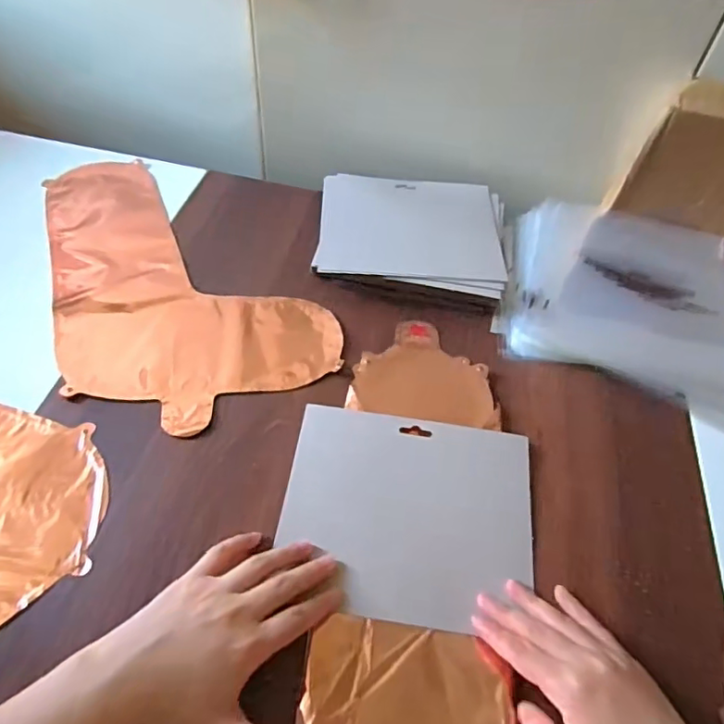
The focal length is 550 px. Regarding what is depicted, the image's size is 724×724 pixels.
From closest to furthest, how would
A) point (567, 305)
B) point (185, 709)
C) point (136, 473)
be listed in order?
point (185, 709) → point (136, 473) → point (567, 305)

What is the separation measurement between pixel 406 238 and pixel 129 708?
1.611 ft

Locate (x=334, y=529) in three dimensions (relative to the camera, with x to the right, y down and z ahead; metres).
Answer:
(-0.021, 0.130, 0.432)

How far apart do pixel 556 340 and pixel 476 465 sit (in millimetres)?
167

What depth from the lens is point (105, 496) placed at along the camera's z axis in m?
0.429

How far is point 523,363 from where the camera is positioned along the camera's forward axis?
0.539 metres

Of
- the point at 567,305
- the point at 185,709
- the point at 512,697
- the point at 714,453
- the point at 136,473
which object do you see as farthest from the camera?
the point at 567,305

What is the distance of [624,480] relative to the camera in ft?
1.548

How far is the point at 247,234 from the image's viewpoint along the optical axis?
636mm

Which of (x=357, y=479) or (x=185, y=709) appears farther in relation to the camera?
(x=357, y=479)

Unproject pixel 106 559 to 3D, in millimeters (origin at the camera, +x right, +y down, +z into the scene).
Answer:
(-183, 142, 398)

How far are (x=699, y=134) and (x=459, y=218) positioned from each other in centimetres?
24.6

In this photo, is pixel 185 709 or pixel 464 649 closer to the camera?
pixel 185 709

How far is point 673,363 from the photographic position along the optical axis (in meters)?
0.538

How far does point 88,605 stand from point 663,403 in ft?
1.665

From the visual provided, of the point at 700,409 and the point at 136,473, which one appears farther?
the point at 700,409

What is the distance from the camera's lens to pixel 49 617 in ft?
1.228

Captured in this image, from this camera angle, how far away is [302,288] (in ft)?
1.929

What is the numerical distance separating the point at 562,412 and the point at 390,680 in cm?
27.4

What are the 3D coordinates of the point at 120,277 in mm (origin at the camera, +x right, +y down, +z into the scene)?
(-251, -88, 577)

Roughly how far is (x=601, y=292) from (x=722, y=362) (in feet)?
0.425

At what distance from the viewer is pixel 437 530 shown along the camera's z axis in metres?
0.439

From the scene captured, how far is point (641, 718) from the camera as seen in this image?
317 millimetres
